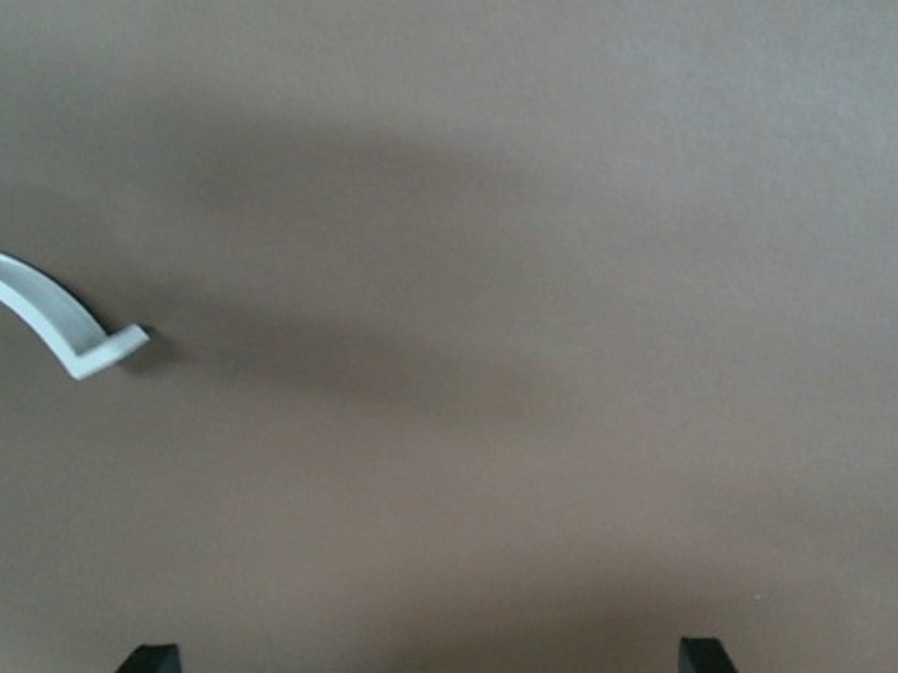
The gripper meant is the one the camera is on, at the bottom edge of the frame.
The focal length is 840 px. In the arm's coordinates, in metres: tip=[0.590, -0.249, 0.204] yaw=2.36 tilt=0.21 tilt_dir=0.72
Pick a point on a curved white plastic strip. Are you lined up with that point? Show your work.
Curved white plastic strip: at (33, 294)
Where the gripper would land: (470, 347)
Offset right in the picture ≈ -0.177 m
Offset up in the picture ≈ 0.030 m
Picture right, in the arm's axes = (cos(yaw), sin(yaw)) = (cos(2.36), sin(2.36)) = (-0.710, 0.704)
Picture up, in the arm's axes = (-sin(yaw), cos(yaw)) = (-0.704, -0.710)
Move = offset right · picture right + offset up · picture up = -0.177 · (-0.710, 0.704) + 0.030 · (-0.704, -0.710) = (0.105, -0.146) m
Goal = tip + move = (0.590, -0.249) + (0.105, -0.146) = (0.695, -0.395) m
Distance to move = √(0.105² + (-0.146)²) = 0.180 m
Lined up (within 0.02 m)? 0.180 ≥ 0.02, so no
